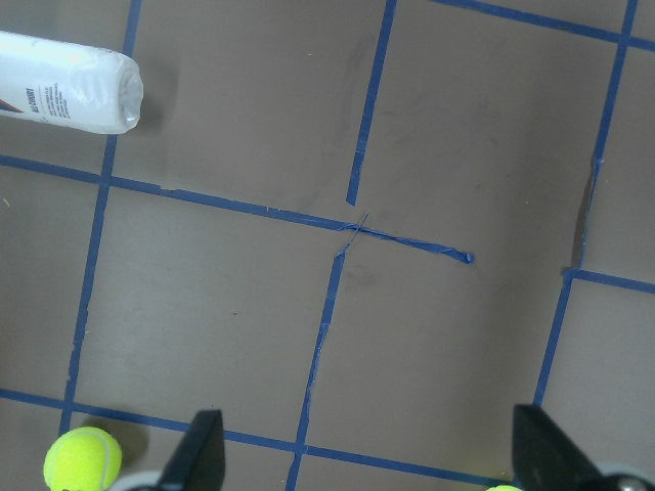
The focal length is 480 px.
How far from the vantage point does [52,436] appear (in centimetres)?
50.1

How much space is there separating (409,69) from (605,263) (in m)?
0.29

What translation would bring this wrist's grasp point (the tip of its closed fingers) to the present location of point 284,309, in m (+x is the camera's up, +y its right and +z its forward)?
(-0.007, -0.059, 0.333)

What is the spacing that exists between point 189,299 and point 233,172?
0.14m

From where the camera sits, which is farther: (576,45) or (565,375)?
(565,375)

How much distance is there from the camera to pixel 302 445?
50.8 centimetres

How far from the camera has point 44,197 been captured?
47.7 cm

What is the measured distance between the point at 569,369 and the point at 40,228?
0.57m

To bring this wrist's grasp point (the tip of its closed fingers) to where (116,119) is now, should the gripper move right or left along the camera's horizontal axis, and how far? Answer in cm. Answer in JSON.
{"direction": "left", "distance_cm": 19.9}

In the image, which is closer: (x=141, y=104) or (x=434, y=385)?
(x=141, y=104)

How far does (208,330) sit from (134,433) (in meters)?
0.14

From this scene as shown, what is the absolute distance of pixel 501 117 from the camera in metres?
0.48

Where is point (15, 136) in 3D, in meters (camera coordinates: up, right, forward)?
(0.110, -0.311, 0.471)

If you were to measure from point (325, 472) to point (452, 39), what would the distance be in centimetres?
46.8

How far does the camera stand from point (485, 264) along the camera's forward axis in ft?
1.62

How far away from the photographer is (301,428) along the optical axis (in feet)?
1.66

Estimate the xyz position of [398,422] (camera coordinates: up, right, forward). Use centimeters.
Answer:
(-18.8, 7.5, 50.8)

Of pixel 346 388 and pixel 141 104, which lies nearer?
pixel 141 104

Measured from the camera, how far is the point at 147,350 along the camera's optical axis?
1.621 ft

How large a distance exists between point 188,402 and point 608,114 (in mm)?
526

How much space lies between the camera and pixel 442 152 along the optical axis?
0.48 meters

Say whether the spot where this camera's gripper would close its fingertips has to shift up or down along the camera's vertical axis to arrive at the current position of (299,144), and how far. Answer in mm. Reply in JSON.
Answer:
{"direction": "up", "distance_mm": 161}

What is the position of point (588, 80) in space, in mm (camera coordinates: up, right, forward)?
(169, 263, 478)

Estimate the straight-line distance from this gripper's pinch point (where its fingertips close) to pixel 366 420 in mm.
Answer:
370

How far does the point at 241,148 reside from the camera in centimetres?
47.7
